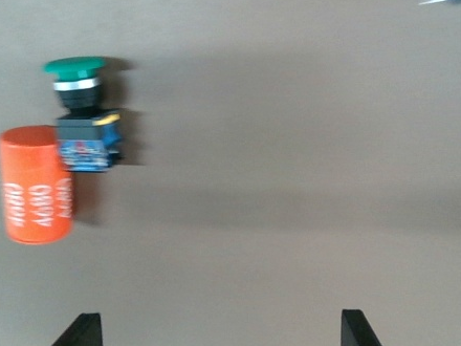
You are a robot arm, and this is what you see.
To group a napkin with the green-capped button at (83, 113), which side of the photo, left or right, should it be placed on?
left
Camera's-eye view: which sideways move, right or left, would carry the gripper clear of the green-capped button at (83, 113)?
right
